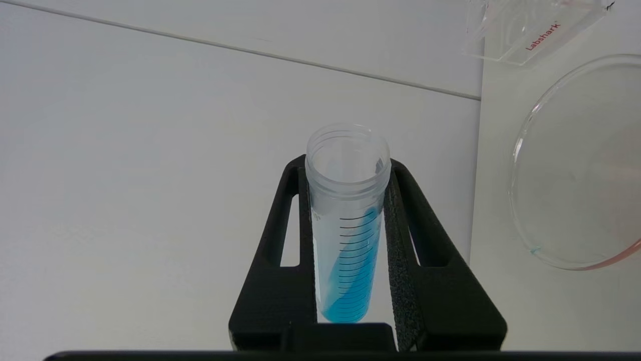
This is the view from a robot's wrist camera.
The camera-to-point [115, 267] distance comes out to 13.6 inches.
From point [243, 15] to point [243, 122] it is 5.5 inches.
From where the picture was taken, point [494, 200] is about 14.5 inches away.
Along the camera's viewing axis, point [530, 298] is 11.2 inches out.
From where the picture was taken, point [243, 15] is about 16.1 inches away.
